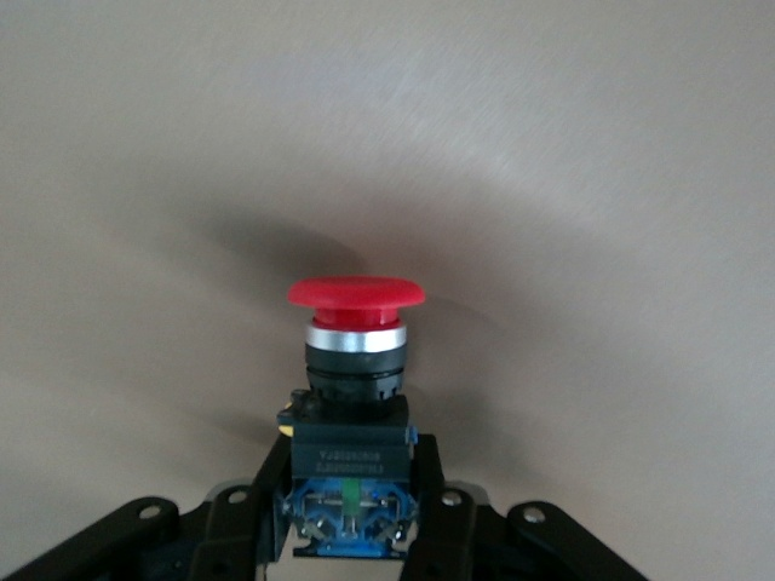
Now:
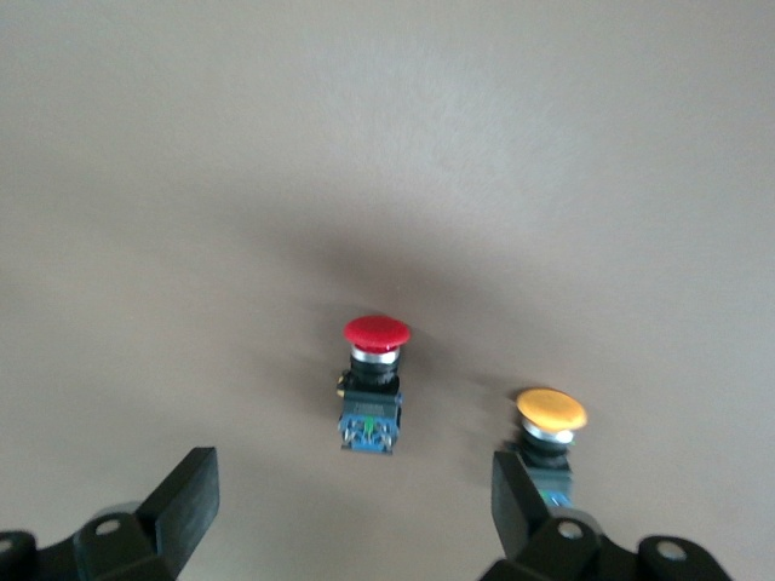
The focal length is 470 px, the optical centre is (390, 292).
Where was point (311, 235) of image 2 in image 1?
[173, 295]
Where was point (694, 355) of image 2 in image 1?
out of view
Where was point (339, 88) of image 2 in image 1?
[211, 39]
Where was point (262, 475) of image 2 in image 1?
out of view
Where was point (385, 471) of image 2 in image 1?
out of view
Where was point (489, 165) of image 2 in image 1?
[480, 182]
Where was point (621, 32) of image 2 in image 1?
out of view
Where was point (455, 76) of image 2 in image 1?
[421, 19]
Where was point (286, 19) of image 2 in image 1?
out of view
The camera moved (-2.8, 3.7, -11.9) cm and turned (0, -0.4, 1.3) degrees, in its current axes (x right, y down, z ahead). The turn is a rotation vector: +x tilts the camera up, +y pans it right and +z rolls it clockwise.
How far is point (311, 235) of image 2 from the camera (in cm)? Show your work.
Same point in image 1: (173, 295)
Lens distortion: small
Without the rotation = (173, 295) rotated by (0, 0.4, -1.3) degrees = (177, 300)
Parallax in x = 177 - 311 = -134 px
Pixels from centre = 177 - 390 = -213 px
Depth = (focal length · move right - pixels from centre · move ahead) / parallax = (470 · (-2.8) - (-213) · (-11.9)) / (-134) = (-1316 - 2534.7) / (-134) = -3850.7 / (-134) = 28.7 cm
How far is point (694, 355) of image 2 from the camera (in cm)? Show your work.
Same point in image 1: out of view, so can't triangulate
Depth ≈ 28.8 cm
